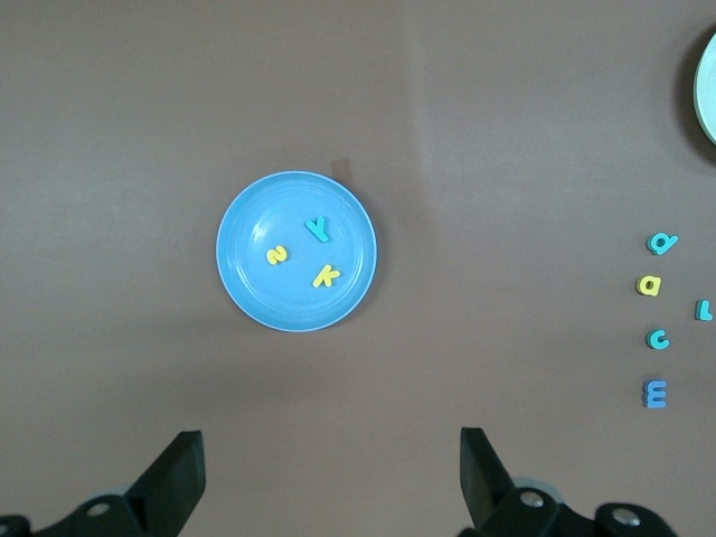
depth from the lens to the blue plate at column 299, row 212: 54.7cm
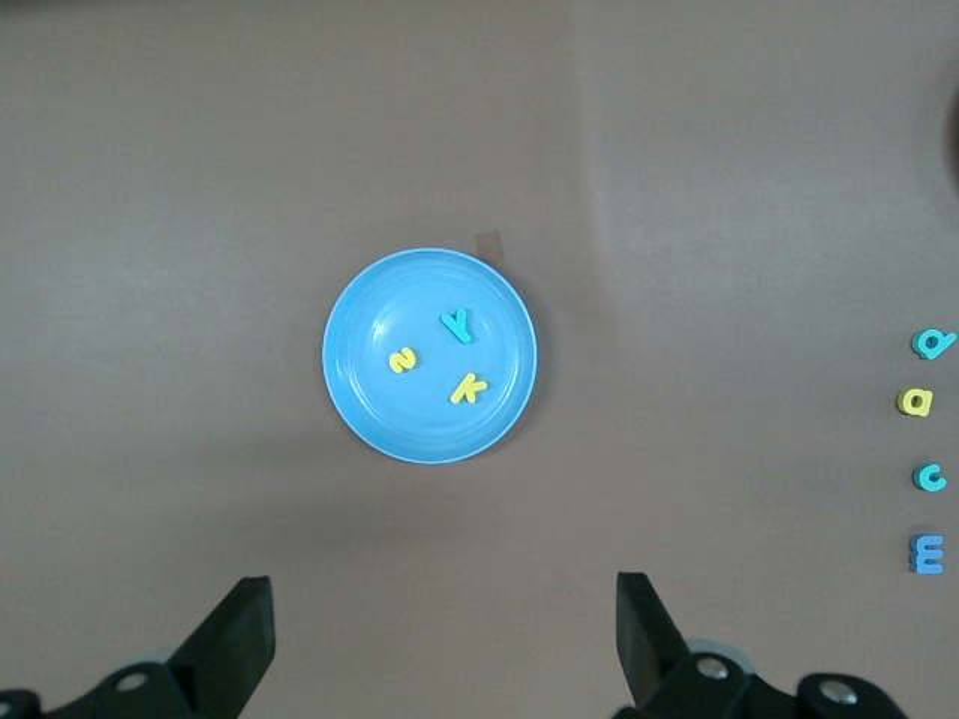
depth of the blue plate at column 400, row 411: 55.6cm
